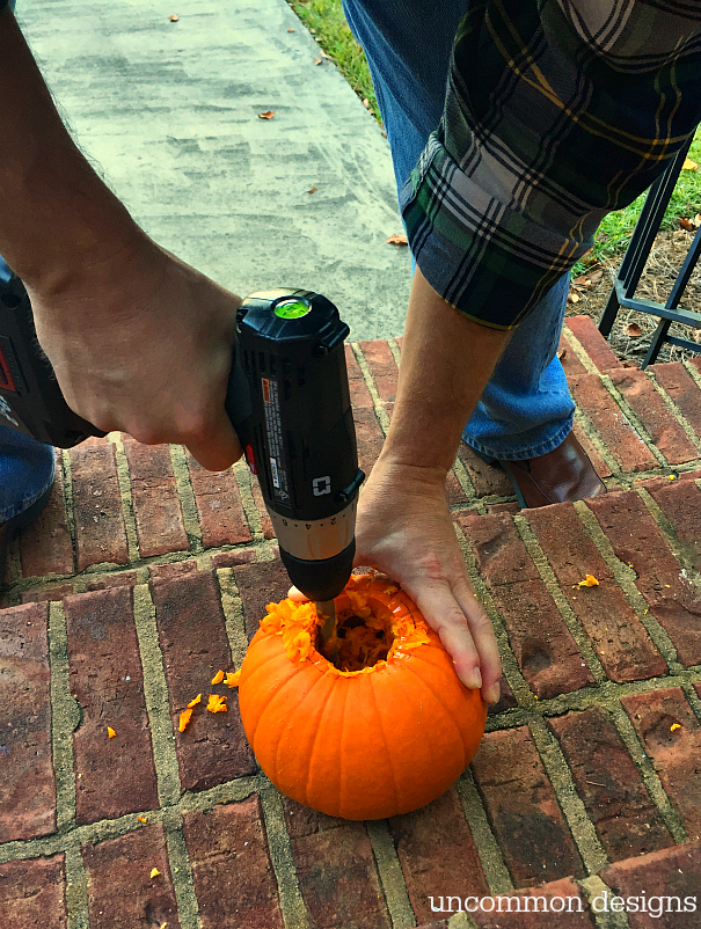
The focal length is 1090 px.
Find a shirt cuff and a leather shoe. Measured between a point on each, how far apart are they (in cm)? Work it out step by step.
Shirt cuff: pixel (481, 243), depth ≈ 72.6 cm
Leather shoe: pixel (553, 476), depth ≈ 110.3 cm
Offset in the image plane ≈ 19.9 cm
Depth offset = 110.3 − 72.6 = 37.7 cm
Straight-line distance = √(offset in the image plane² + depth offset²) = √(19.9² + 37.7²) = 42.6 cm
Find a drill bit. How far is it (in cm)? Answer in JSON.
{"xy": [328, 629], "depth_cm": 79.4}
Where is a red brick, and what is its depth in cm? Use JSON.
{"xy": [108, 708], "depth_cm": 82.0}
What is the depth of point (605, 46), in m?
0.637
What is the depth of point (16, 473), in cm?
101.1
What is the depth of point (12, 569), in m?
1.022
